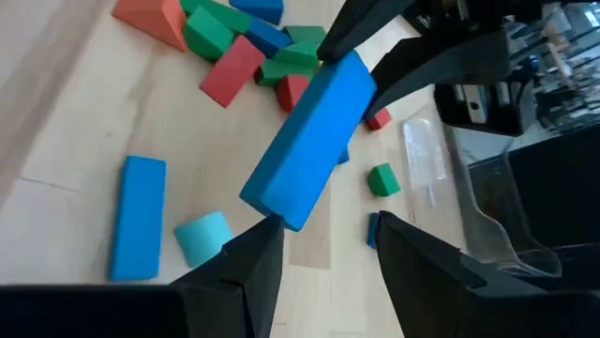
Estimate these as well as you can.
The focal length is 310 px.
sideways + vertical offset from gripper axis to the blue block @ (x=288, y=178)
left 1.6 cm, up 1.4 cm
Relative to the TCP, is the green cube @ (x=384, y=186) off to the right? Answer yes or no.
yes
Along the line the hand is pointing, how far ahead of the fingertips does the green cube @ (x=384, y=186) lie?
22.9 cm
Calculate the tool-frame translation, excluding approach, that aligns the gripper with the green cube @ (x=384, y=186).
right 8.4 cm, down 8.6 cm
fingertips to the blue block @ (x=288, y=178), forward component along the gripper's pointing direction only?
0.6 cm
